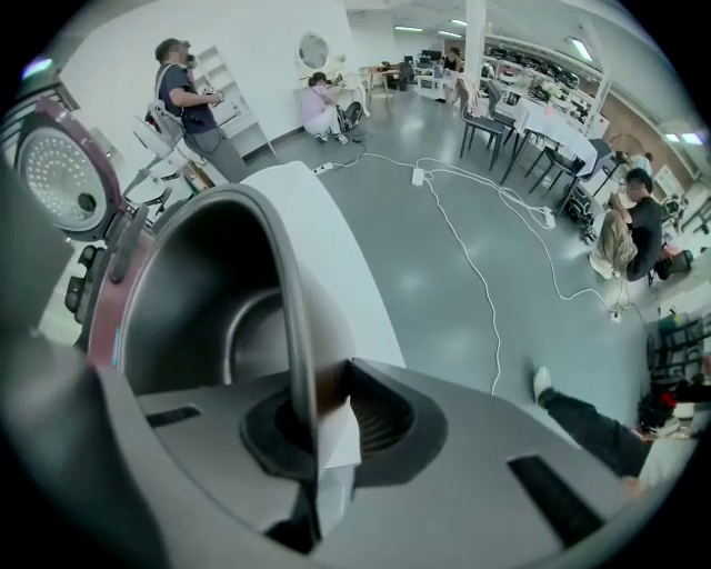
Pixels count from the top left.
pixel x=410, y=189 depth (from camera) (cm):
124.4
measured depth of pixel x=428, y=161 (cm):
138.3
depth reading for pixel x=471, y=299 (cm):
84.0
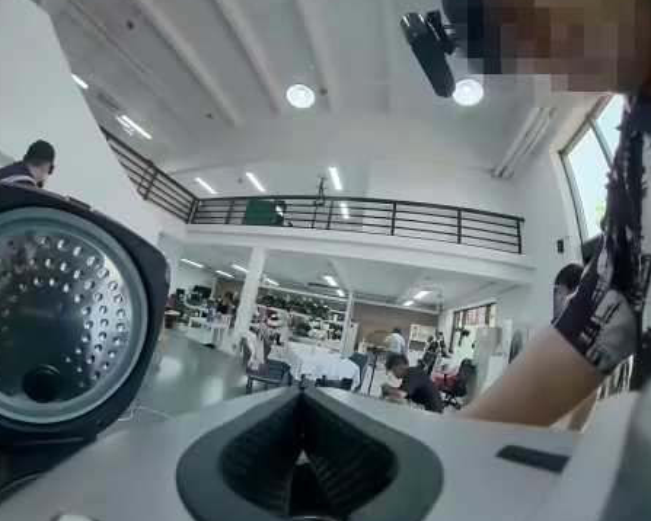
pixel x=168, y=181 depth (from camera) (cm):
456.1
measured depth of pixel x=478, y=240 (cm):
403.1
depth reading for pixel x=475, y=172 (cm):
440.6
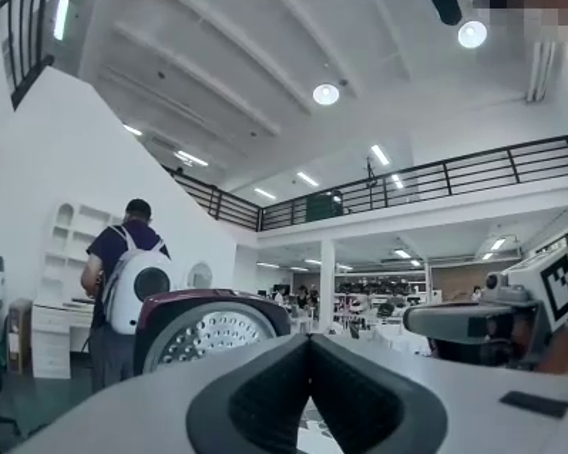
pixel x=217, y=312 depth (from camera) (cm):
31.3
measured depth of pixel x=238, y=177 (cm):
831.9
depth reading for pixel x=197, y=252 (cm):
340.1
